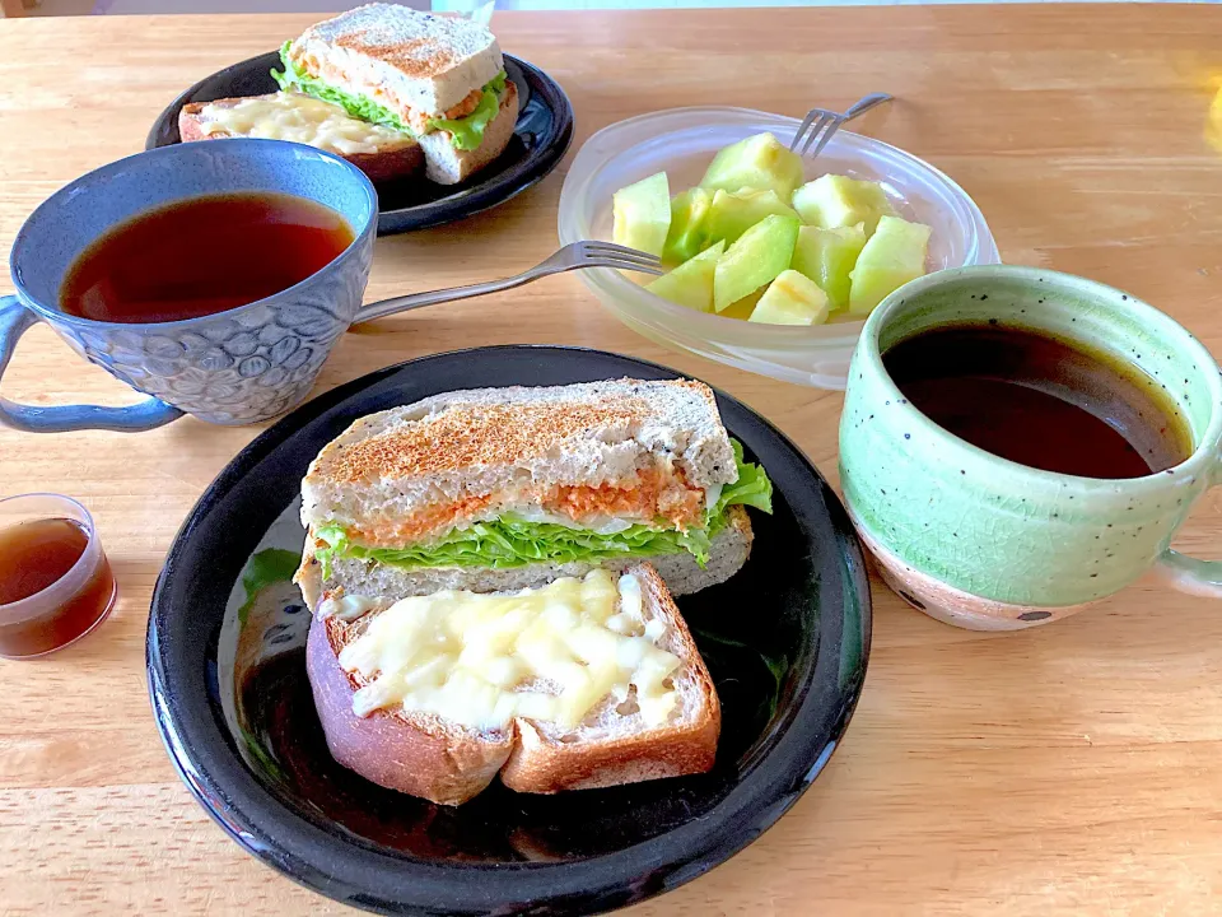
Q1. The toasted bread slice @ (x=531, y=575) or the clear plastic container @ (x=686, y=168): which one's larger? Tell me briefly.
A1. The clear plastic container is the bigger object.

Q2. Before I go further, how long is the sandwich @ (x=530, y=490)? Give it in inches. Tell me briefly.
A2. Looks like 5 inches.

Q3. At what distance from the camera does the clear plastic container @ (x=686, y=168) appear? Give it in inches. Tell me briefly.
A3. About 21 inches from the camera.

